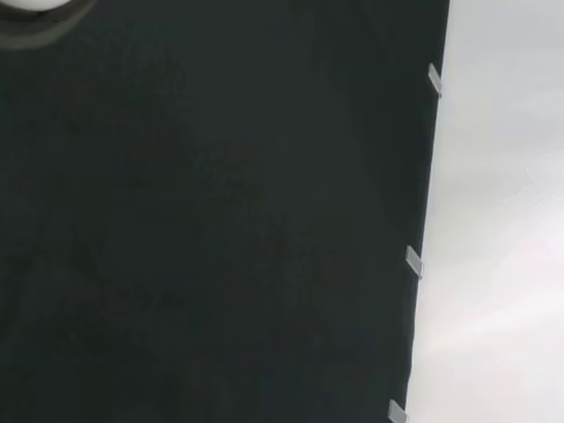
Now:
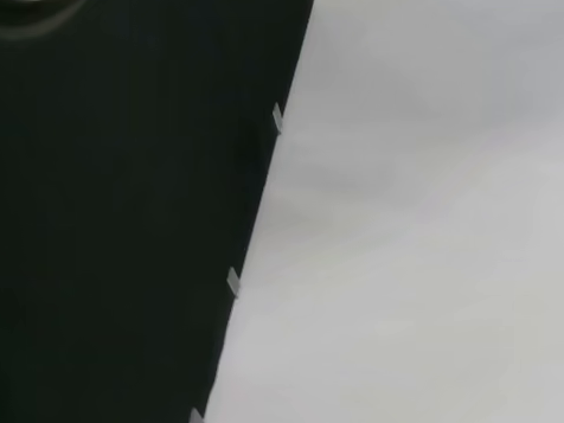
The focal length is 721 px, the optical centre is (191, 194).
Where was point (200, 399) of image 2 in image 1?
[398, 391]
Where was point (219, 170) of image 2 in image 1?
[377, 145]
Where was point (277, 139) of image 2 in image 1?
[439, 102]
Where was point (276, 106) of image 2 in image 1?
[431, 66]
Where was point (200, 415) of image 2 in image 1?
[400, 407]
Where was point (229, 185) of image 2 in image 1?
[391, 160]
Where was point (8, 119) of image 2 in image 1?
[144, 126]
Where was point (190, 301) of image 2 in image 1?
[368, 288]
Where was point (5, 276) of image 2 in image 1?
[167, 283]
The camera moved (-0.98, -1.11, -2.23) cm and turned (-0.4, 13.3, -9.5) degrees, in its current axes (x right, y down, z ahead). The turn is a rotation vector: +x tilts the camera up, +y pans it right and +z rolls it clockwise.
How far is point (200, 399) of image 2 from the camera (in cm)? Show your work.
Same point in image 1: (398, 391)
Lens distortion: small
With the camera's turn undone = (398, 391) rotated by (0.4, -13.3, 9.5) degrees = (193, 396)
Disparity in x = 193 - 200 = -7 px, too small to triangulate
Depth by eye ≈ 76.7 cm
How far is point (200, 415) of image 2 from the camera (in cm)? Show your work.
Same point in image 1: (400, 407)
Lens distortion: small
With the camera's turn undone = (400, 407) rotated by (0.4, -13.3, 9.5) degrees = (192, 411)
Disparity in x = 192 - 200 = -8 px, too small to triangulate
Depth by eye ≈ 76.8 cm
